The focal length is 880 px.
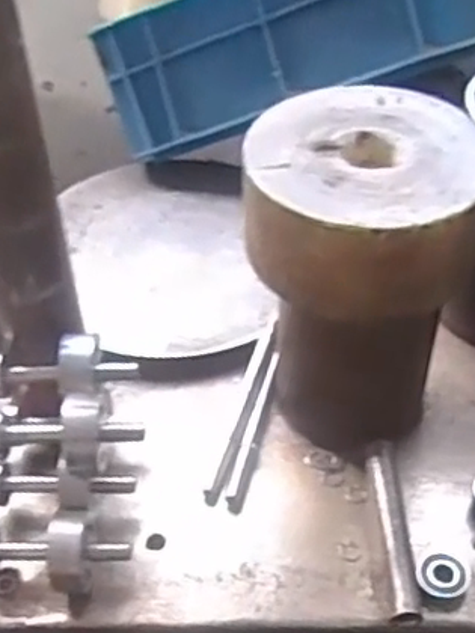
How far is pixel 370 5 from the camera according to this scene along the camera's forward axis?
77.4 cm

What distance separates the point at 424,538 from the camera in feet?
1.94

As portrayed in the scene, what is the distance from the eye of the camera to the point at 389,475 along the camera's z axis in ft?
1.98

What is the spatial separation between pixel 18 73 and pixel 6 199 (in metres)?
0.08

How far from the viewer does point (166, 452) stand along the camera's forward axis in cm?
65.2

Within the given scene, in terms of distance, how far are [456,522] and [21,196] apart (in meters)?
0.36

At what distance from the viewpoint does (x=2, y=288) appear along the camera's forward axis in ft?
1.89

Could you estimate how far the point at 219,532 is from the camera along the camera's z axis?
0.60 metres

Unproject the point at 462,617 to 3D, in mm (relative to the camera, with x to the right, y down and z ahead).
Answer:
(144, 193, 541)

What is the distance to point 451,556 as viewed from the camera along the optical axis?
562mm

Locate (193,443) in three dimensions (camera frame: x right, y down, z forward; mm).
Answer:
(-33, 96, 653)

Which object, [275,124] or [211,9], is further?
[211,9]

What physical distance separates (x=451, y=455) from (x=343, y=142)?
0.798 ft

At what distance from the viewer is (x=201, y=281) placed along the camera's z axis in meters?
0.76

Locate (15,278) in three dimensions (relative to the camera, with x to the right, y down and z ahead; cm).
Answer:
(-14.0, -2.2, 57.5)

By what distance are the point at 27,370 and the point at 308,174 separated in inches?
8.96

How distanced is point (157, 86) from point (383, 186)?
375mm

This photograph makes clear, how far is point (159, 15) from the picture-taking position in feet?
2.65

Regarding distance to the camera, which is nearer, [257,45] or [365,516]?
[365,516]

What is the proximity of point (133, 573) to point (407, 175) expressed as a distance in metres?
0.30
